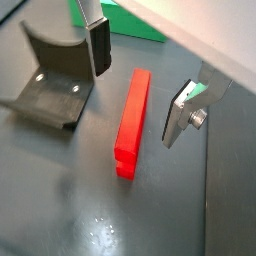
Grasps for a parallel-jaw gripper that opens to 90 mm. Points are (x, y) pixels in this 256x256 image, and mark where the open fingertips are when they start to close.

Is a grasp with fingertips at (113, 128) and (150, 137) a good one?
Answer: Yes

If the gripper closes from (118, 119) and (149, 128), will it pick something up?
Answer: Yes

